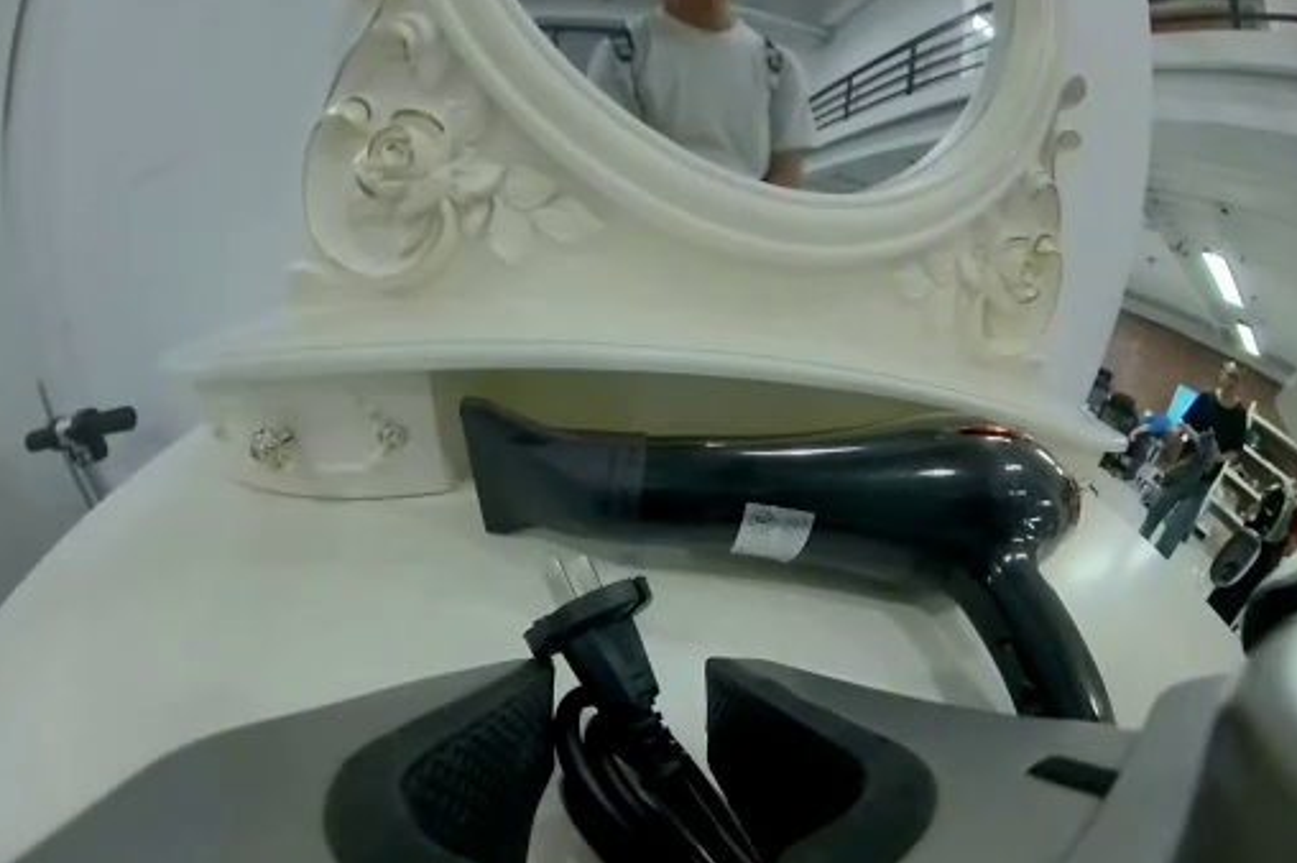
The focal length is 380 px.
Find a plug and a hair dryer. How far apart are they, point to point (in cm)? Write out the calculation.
Plug: at (591, 629), depth ≈ 8.9 cm
Hair dryer: at (961, 506), depth ≈ 12.8 cm
Difference across the image ≈ 14.5 cm
Depth difference = 12.8 − 8.9 = 3.9 cm
Total distance = √(difference across the image² + depth difference²) = √(14.5² + 3.9²) = 15.0 cm
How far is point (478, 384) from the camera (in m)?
0.176
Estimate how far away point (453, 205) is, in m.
0.211
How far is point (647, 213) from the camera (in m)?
0.219
